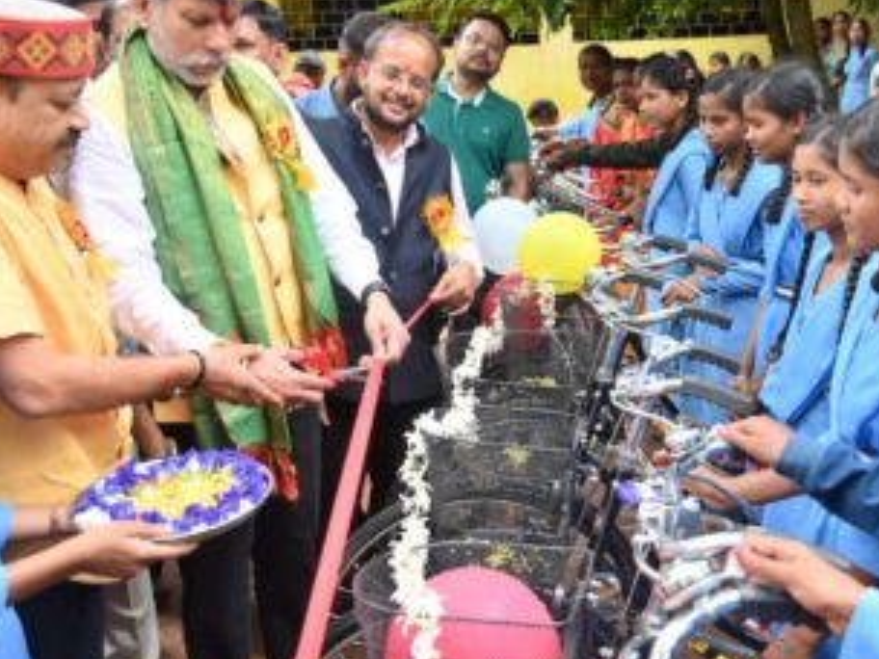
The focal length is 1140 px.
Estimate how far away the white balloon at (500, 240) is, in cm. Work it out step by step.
Edges: (504, 196), (504, 274)
Real size ≈ 34.8 cm
Apparent size = 274 - 196 = 78 px
Depth = focal length · real size / apparent size = 1140 · 34.8 / 78 = 508.6 cm
